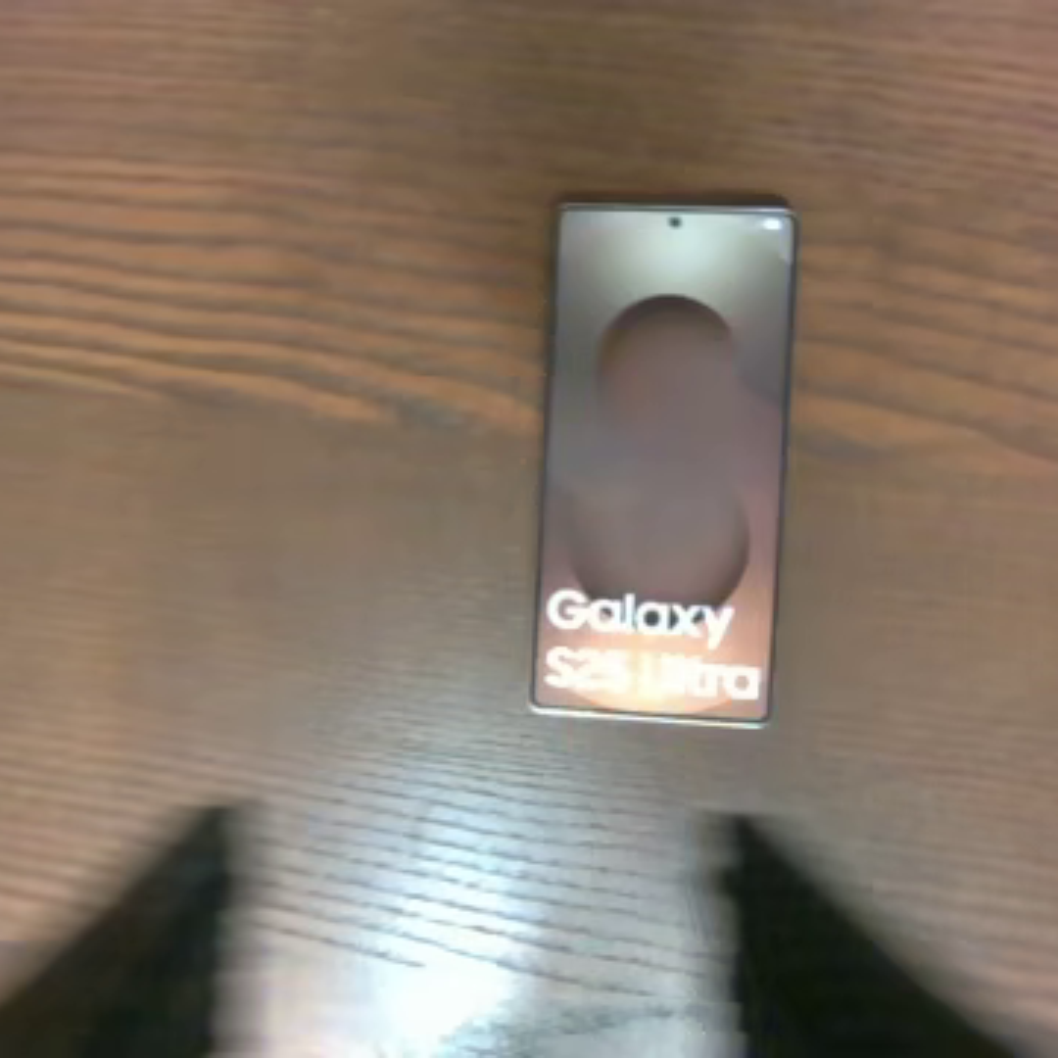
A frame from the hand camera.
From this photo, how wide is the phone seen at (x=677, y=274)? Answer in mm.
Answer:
Around 76 mm.
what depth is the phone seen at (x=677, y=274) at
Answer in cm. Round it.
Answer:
Around 30 cm.
